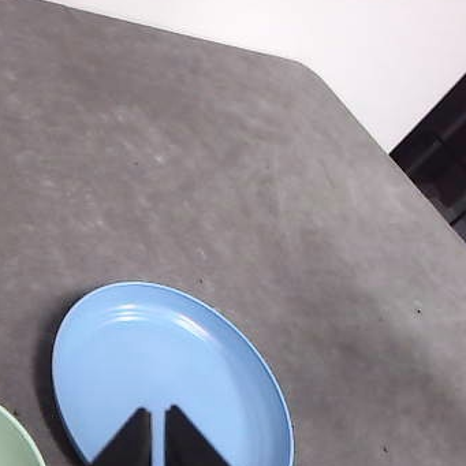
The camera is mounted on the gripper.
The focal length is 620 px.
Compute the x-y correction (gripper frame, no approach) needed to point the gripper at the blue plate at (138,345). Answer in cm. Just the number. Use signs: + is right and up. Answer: (-1.7, -14.9)
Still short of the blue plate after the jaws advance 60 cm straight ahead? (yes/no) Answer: No.
